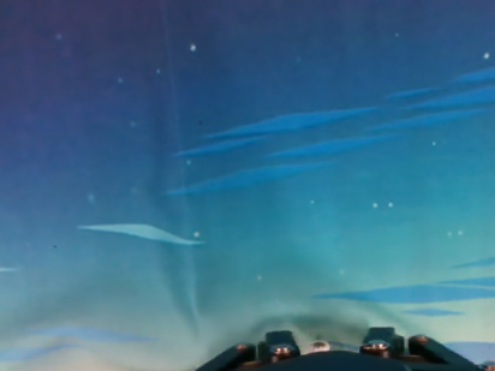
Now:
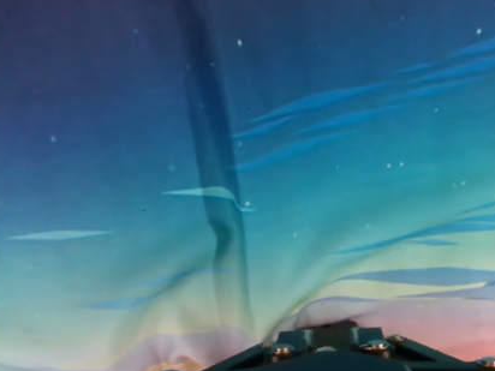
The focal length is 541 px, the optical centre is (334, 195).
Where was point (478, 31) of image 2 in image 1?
[486, 56]
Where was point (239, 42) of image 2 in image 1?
[196, 46]
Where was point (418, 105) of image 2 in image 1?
[410, 137]
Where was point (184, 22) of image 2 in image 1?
[129, 16]
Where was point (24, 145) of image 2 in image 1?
out of view
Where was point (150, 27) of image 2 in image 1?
[87, 19]
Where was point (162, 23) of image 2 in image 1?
[102, 16]
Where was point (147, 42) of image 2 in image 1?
[81, 38]
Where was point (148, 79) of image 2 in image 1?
[79, 83]
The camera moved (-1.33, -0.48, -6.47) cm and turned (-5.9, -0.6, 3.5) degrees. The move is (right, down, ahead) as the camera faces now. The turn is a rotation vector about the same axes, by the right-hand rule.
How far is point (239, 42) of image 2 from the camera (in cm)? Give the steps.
In image 1: (196, 46)
Lens distortion: small
Corrected for the turn = (196, 46) rotated by (5.9, 0.6, -3.5) degrees = (187, -6)
Parallax in x = 187 − 239 = -52 px
Pixels from centre = 187 − 334 = -147 px
Depth = (focal length × move right − pixels from centre × move ahead) / parallax = (541 × (-1.33) − (-147) × (-6.47)) / (-52) = (-719.53 − 951.09) / (-52) = -1670.62 / (-52) = 32.1 cm
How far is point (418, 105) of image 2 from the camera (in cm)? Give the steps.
In image 1: (410, 137)
Lens distortion: small
Corrected for the turn = (410, 137) rotated by (5.9, 0.6, -3.5) degrees = (412, 75)
Parallax in y = 75 − 105 = -30 px
Pixels from centre = 75 − 195 = -120 px
Depth = (focal length × move down − pixels from centre × move ahead) / parallax = (541 × (-0.48) − (-120) × (-6.47)) / (-30) = (-259.68 − 776.4) / (-30) = -1036.08 / (-30) = 34.5 cm
